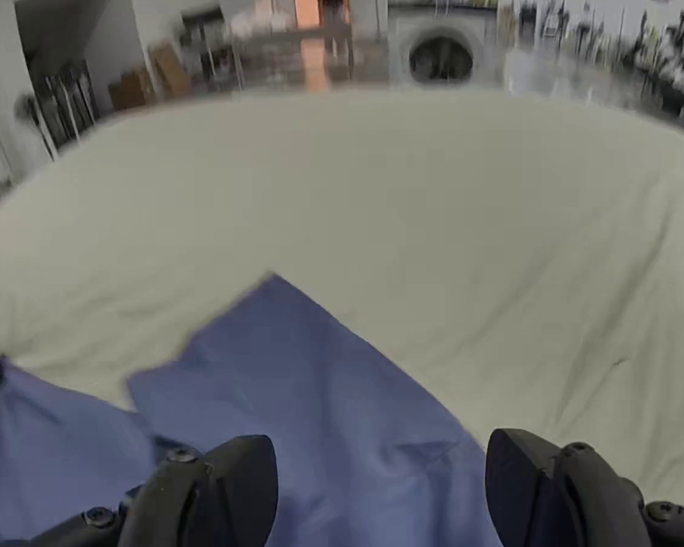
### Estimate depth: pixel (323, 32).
1597 mm

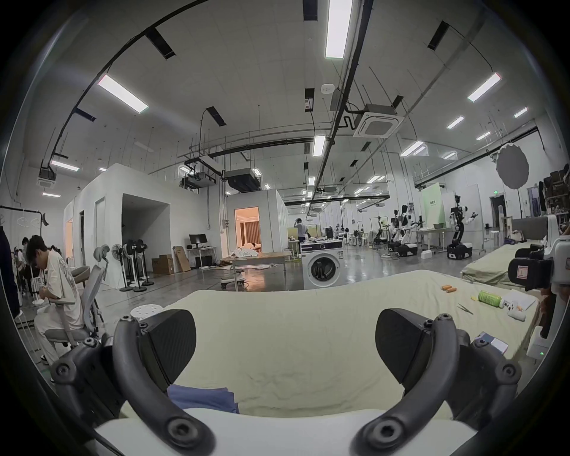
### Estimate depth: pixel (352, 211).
8456 mm

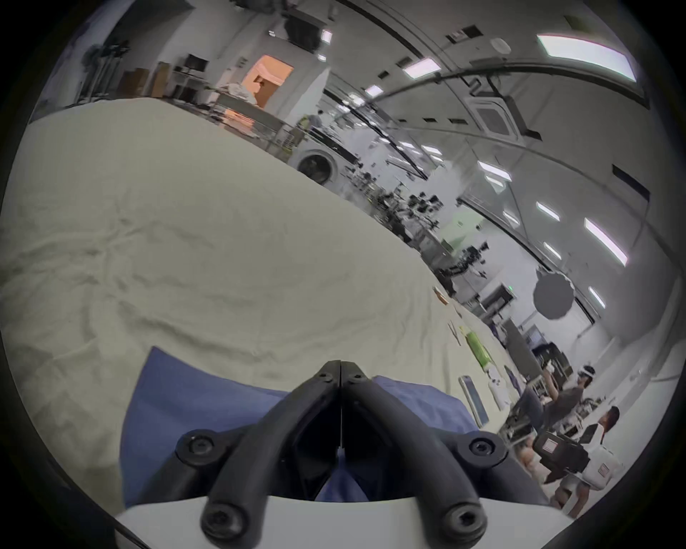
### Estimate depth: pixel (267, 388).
164 mm

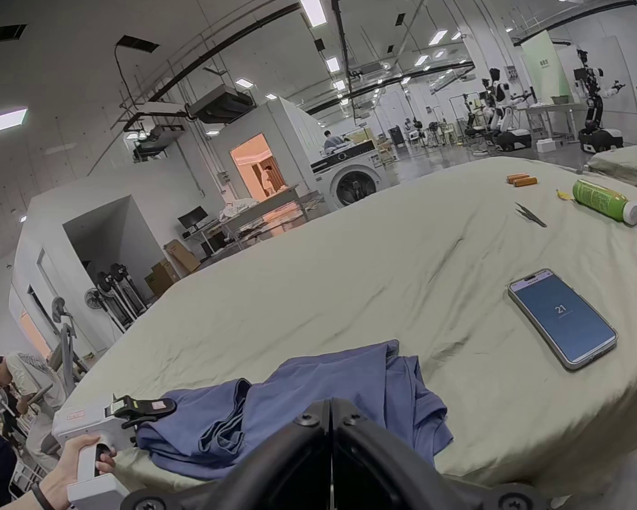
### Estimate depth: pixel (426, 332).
292 mm

